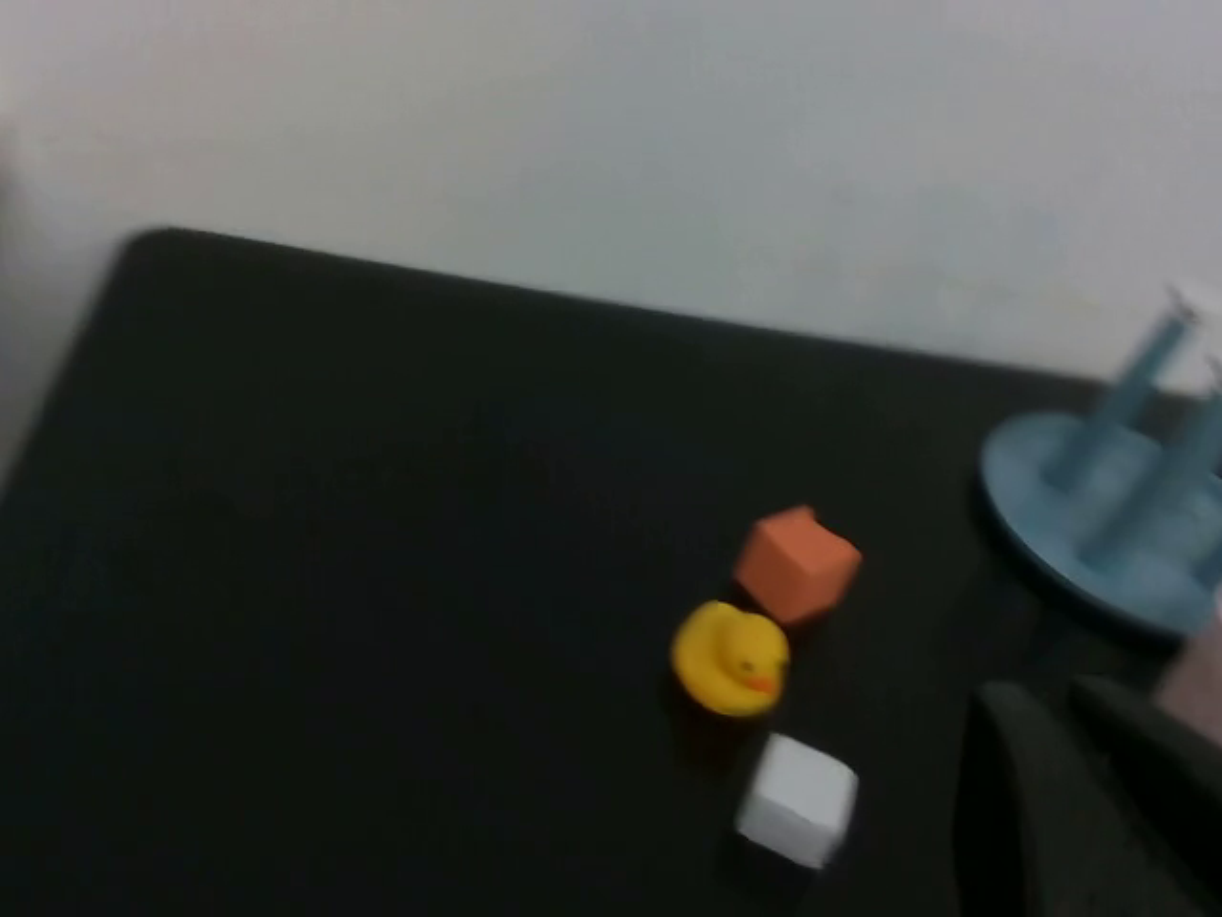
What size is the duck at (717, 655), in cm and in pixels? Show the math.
Physical size: about 5.4 cm
Endpoints: (673, 641), (783, 678)
Size in pixels = sqrt((783 - 673)^2 + (678 - 641)^2) = 116 px
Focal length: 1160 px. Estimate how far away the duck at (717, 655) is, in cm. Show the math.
Depth = focal length * physical size / size in pixels = 1160 * 5.4 / 116 = 54.0 cm
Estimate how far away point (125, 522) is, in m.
0.529
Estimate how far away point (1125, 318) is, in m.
0.837
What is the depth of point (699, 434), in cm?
70.3
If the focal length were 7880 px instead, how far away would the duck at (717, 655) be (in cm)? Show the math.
Depth = focal length * physical size / size in pixels = 7880 * 5.4 / 116 = 366.8 cm
